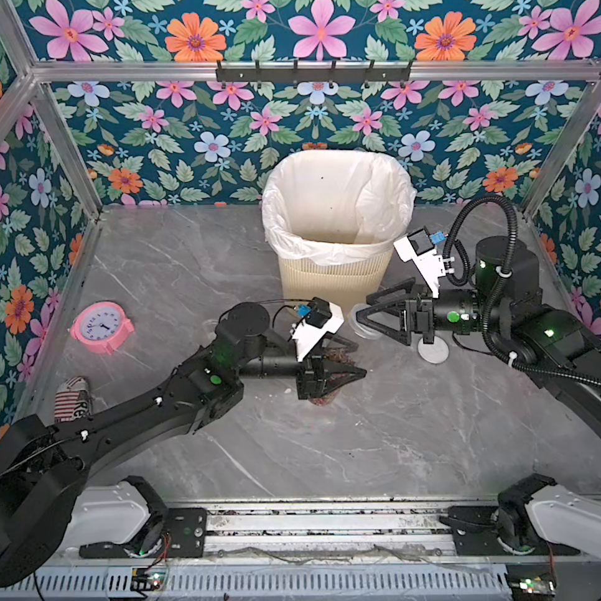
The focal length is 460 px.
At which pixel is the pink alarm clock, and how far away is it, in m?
(101, 327), 0.973 m
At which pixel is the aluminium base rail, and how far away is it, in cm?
(252, 550), 73.6 cm
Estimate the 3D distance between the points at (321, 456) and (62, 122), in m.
0.915
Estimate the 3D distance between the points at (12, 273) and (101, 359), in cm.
25.0
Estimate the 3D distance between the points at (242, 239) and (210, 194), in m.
0.170
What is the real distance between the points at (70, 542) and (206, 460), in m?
0.337
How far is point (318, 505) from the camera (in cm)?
78.3
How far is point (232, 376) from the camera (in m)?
0.622
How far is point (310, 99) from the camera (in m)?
1.018
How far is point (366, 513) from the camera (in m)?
0.780
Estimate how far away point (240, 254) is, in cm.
113.1
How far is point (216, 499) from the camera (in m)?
0.800
